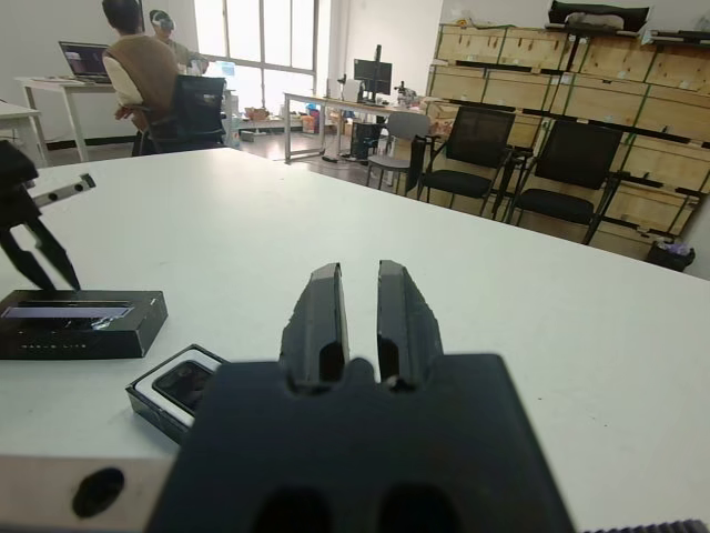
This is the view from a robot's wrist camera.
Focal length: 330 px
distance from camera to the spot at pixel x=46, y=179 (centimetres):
54
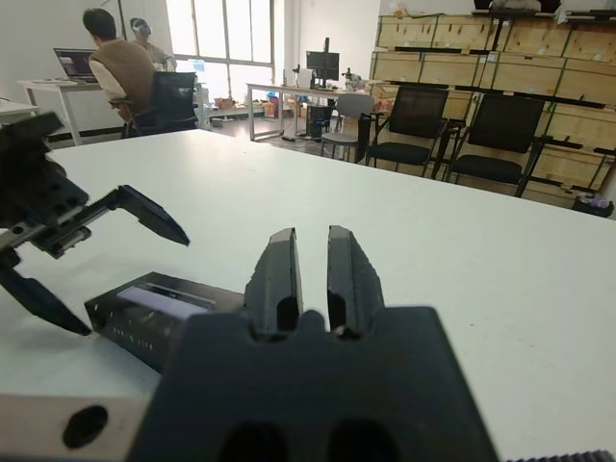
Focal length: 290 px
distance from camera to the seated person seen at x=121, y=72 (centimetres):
181
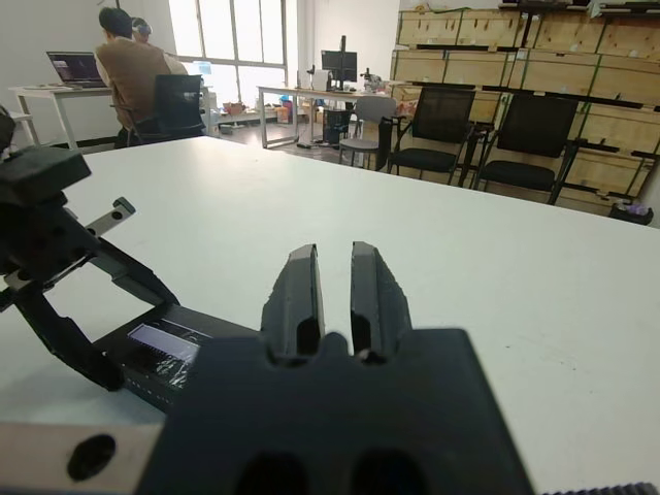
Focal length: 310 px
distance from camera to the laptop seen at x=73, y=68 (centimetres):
212
